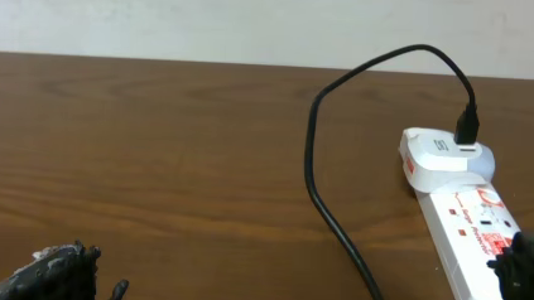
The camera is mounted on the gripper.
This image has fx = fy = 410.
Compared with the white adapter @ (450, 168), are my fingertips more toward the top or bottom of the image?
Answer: The fingertips are closer to the bottom edge than the white adapter @ (450, 168).
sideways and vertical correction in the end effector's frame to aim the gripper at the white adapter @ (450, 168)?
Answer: You'd move 12.9 cm right and 9.4 cm down.
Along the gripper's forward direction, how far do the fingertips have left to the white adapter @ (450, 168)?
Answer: Around 21.5 cm forward.
